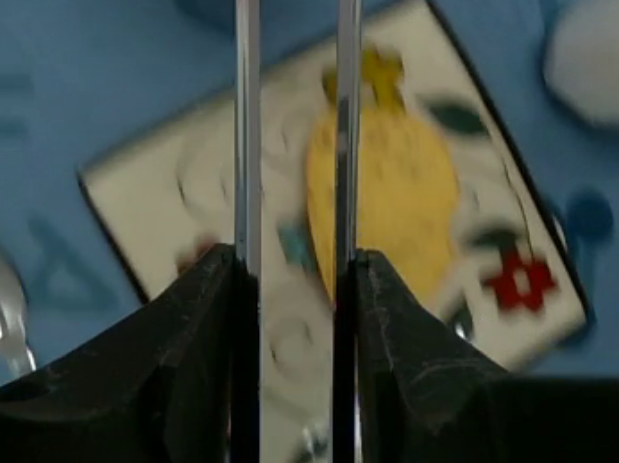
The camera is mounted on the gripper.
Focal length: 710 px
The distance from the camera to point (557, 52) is 38.8 cm.
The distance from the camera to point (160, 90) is 36.2 cm.
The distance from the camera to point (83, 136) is 35.5 cm.
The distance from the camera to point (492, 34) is 39.9 cm.
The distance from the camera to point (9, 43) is 34.4 cm.
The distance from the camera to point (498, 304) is 39.9 cm.
